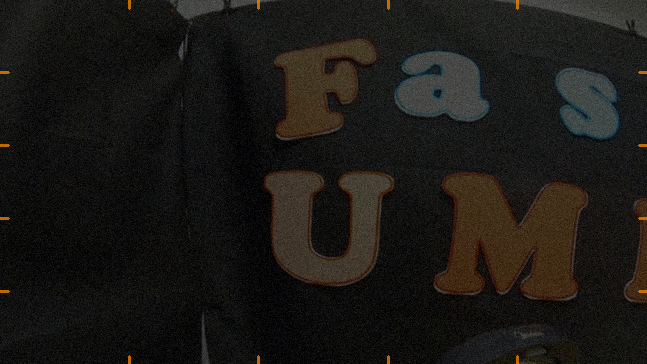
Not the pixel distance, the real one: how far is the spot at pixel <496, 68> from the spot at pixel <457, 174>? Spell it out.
thirty-seven centimetres
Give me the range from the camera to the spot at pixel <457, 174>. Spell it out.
eighty-three centimetres
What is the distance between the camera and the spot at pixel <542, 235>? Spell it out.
seventy-five centimetres
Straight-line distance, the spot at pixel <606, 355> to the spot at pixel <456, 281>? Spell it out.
fifty-one centimetres
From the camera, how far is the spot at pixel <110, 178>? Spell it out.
seventy centimetres
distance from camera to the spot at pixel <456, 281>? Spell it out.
seventy-eight centimetres
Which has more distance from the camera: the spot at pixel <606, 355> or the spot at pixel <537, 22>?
the spot at pixel <537, 22>
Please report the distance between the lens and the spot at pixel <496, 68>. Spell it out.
eighty-six centimetres
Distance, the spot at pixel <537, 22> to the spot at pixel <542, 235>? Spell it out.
seventy-four centimetres
